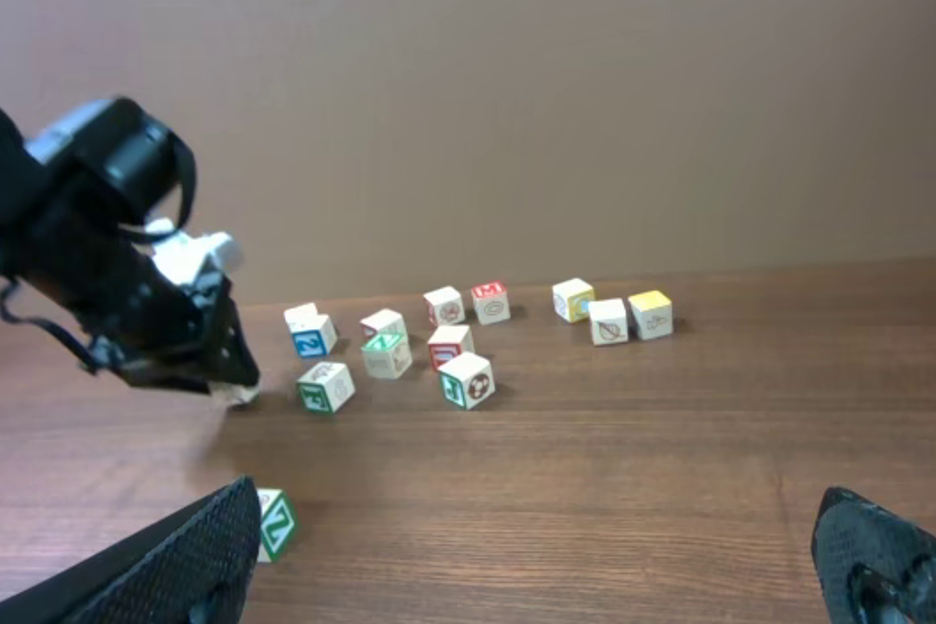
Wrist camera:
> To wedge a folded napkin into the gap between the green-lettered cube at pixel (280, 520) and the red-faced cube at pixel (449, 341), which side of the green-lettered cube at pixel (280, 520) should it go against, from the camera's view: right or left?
right
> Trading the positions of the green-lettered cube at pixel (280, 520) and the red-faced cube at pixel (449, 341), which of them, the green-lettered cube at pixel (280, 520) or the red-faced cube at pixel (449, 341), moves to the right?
the green-lettered cube
